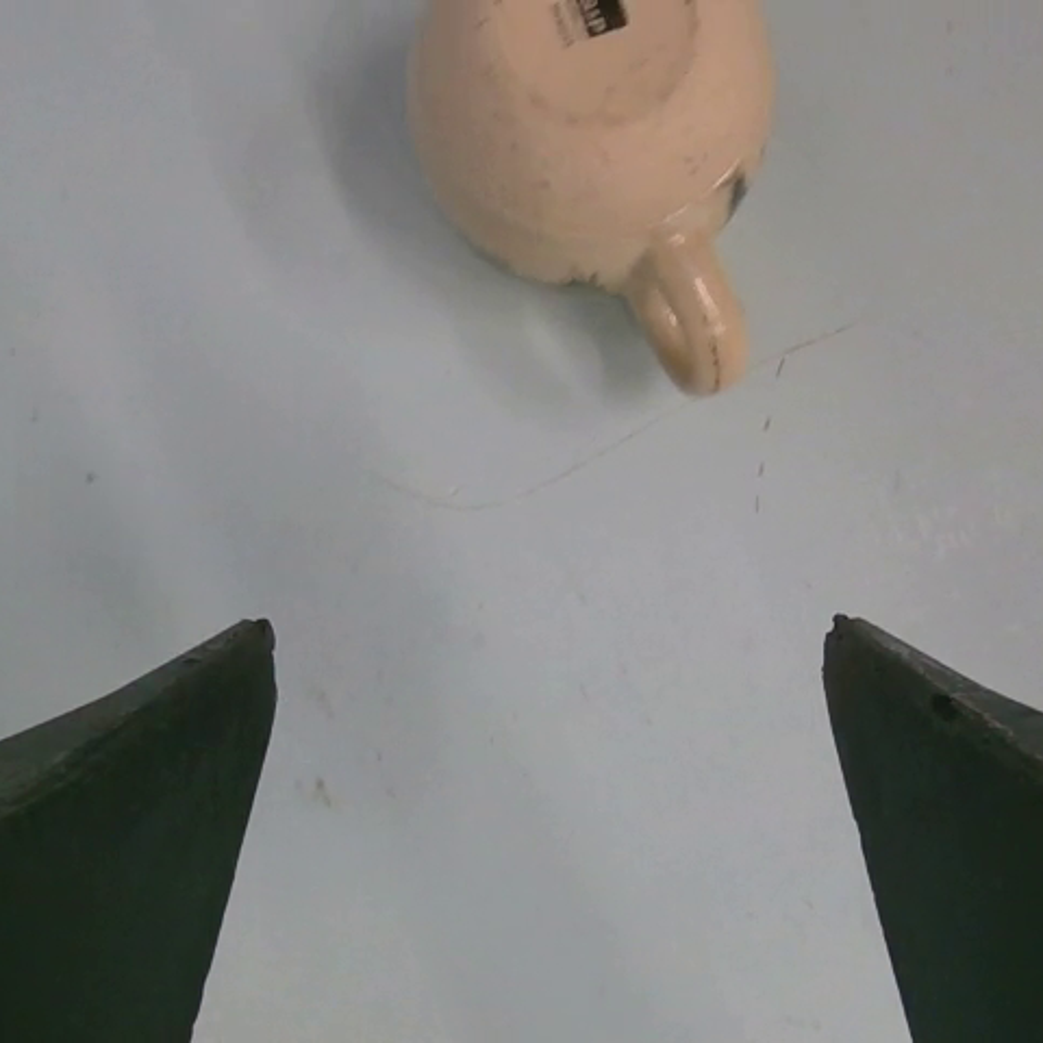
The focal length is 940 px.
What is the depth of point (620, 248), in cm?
24.7
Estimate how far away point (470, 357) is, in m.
0.310
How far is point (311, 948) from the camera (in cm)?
30.6
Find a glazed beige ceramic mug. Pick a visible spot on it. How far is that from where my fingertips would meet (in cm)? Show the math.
Where the fingertips would meet: pixel (550, 642), depth ≈ 14.9 cm
Glazed beige ceramic mug: pixel (589, 103), depth ≈ 22.2 cm
Forward = object depth - fingertip depth = 22.2 - 14.9 = 7.3 cm
Right of the fingertips ≈ 0.8 cm
Down from the fingertips ≈ -11.9 cm
Total distance = √(forward² + right² + down²) = √(7.3² + 0.8² + (-11.9)²) = 14.0 cm
